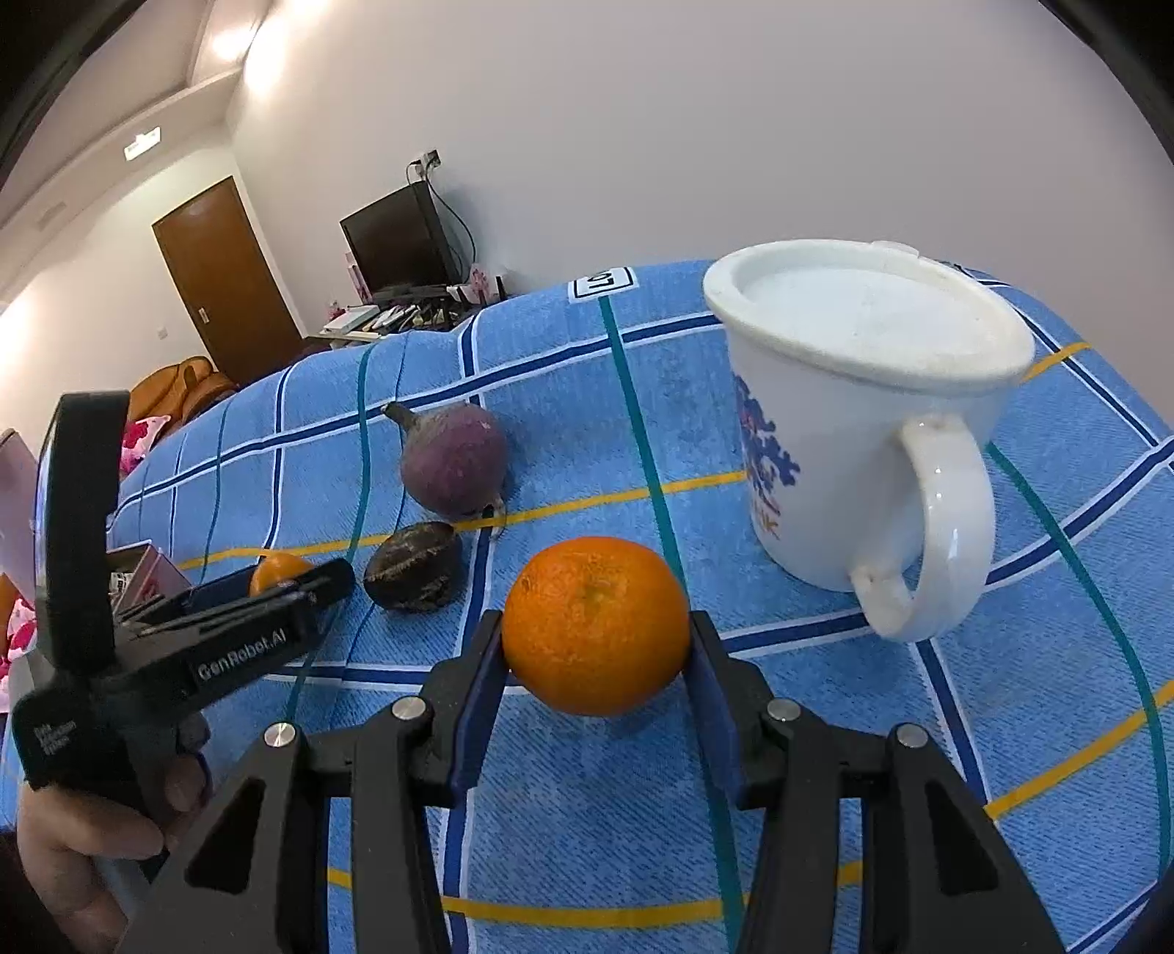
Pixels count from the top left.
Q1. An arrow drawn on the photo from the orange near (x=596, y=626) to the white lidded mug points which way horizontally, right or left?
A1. right

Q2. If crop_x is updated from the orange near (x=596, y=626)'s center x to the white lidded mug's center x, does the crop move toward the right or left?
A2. right

